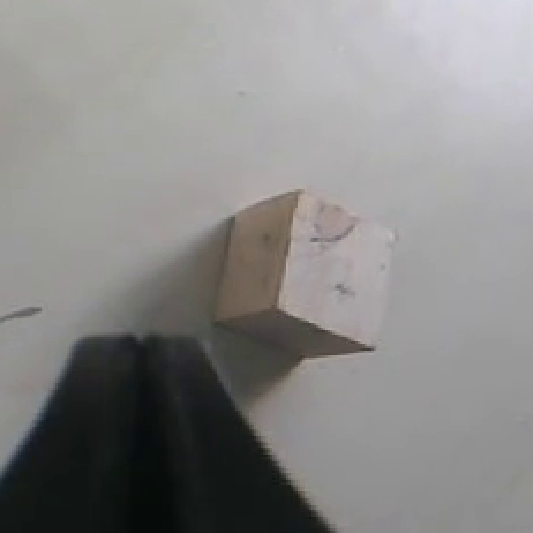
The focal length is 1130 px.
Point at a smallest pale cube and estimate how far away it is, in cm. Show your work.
Pixel: (305, 287)
Edges: (227, 259), (386, 290)
Apparent size = √((386 - 227)² + (290 - 259)²) = 162 px
Actual size ≈ 5.2 cm
Distance from the camera = focal length × actual size / apparent size = 1130 × 5.2 / 162 = 36.3 cm
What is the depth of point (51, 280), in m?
0.352
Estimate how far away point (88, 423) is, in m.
0.095
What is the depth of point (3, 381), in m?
0.336
